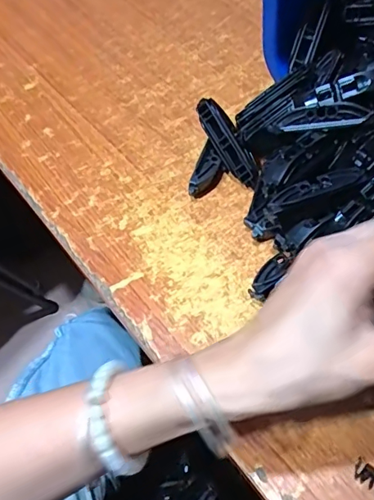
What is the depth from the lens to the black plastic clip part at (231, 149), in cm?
40.5
